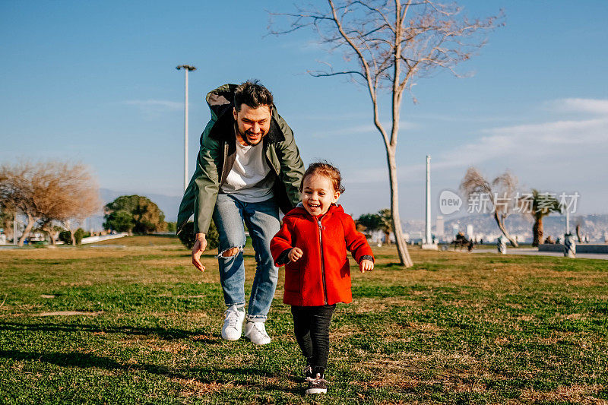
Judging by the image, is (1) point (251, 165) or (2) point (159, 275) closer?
(1) point (251, 165)

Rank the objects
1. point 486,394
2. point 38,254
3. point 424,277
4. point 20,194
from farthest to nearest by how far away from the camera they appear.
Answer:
point 20,194 > point 38,254 > point 424,277 > point 486,394

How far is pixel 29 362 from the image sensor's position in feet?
12.0

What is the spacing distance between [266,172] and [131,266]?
13.3 metres

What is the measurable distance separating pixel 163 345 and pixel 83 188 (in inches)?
2037

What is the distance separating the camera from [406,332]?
493 centimetres

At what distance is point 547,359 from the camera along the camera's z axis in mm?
3869

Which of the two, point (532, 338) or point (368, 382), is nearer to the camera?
point (368, 382)

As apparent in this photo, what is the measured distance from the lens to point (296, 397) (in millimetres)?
2943

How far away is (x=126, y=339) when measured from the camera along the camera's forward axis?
4539 mm

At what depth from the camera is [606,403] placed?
9.32 feet

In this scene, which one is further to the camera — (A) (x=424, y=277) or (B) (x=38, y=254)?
(B) (x=38, y=254)

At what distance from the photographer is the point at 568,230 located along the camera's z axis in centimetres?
4716

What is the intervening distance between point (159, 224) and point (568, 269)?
70.7 metres

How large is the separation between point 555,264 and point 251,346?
15.9m

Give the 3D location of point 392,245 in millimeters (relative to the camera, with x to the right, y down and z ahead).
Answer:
(8581, 4198, 51938)

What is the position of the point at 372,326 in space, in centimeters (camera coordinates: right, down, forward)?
(67, 121, 521)

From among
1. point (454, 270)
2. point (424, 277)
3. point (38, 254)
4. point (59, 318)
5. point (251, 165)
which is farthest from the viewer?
point (38, 254)

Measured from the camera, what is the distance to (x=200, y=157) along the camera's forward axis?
4078mm

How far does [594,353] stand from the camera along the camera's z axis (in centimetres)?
406

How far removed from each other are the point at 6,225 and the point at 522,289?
226ft

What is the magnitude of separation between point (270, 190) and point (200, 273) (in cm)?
928

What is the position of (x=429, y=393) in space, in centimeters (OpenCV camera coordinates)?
(71, 108, 303)
